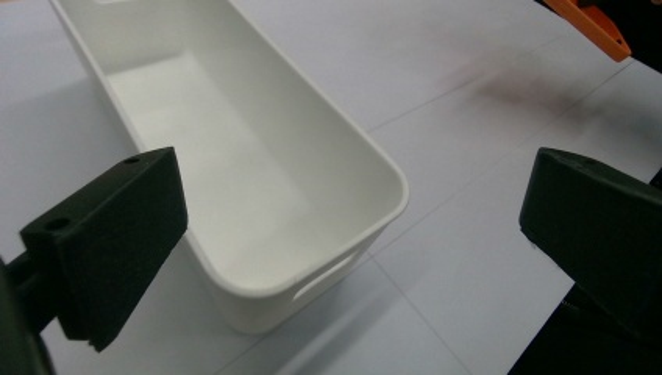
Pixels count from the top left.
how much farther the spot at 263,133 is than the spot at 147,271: 0.194 m.
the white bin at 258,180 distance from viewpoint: 0.255 m.
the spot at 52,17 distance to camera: 0.314 m.
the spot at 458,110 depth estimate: 0.355 m.
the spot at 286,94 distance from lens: 0.213 m.
